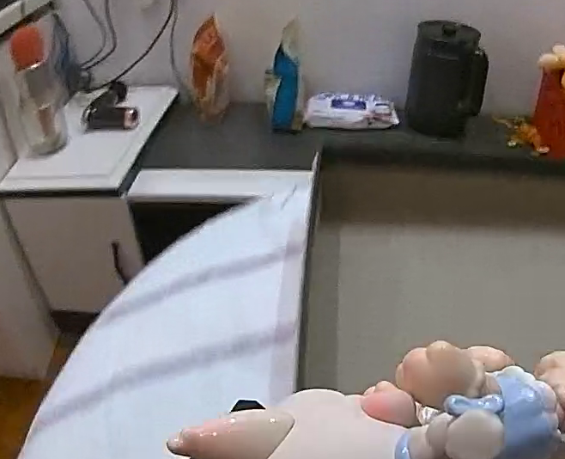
Q: Quick one: point (x=283, y=218) nearer the lens than point (x=479, y=290)? True or false?
A: False
Q: Relative to the camera, is point (x=228, y=160) farther off than point (x=208, y=267)? True or false?
A: True
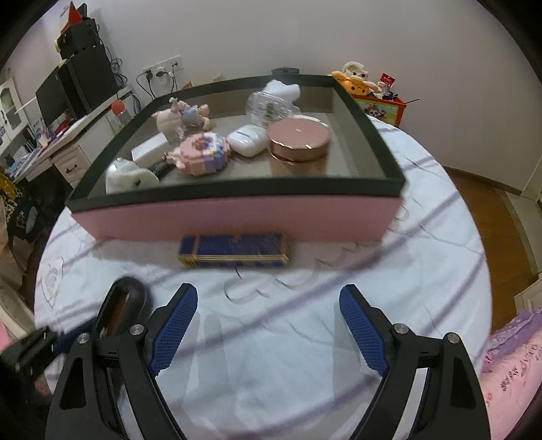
Q: Quick one: point (x=397, y=260) nearer the lens than point (x=367, y=309)? True or false?
A: False
Q: Relative to the camera, is point (x=131, y=306) farther off than point (x=221, y=107)? True or false?
A: False
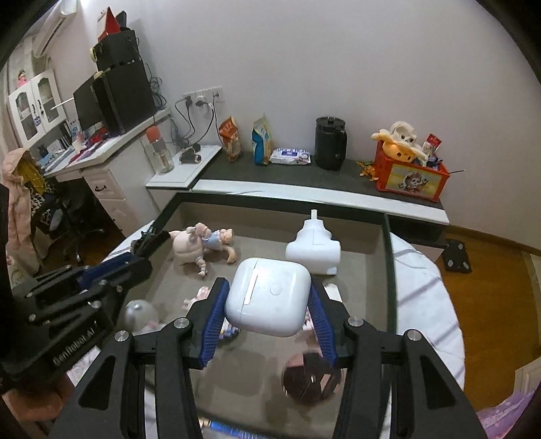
Q: Quick one: point (x=190, y=133) nearer the lens than point (x=132, y=173)? True or false?
A: False
Q: Relative to the camera, is point (x=120, y=277) farther off than point (x=433, y=157)? True or false?
A: False
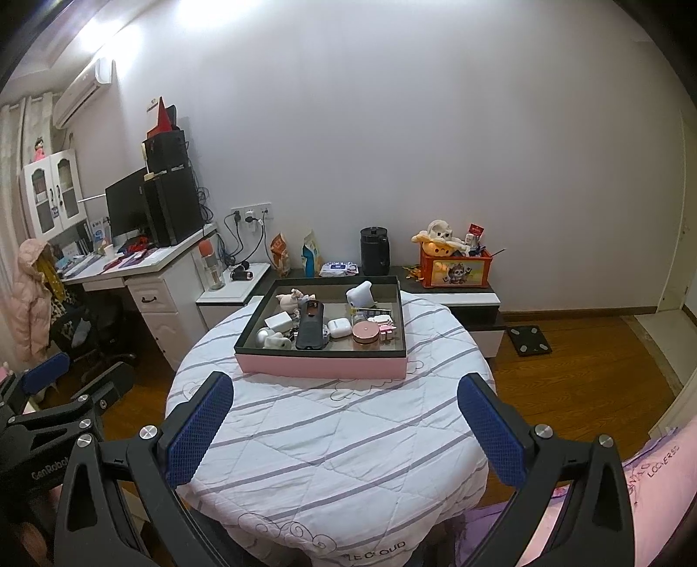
Q: Quick one: point (x=266, y=305) nearer the lens than point (x=221, y=250)? True or false?
A: True
Q: Relative to the camera, is point (x=491, y=90) farther off than point (x=150, y=241)? True or false?
A: False
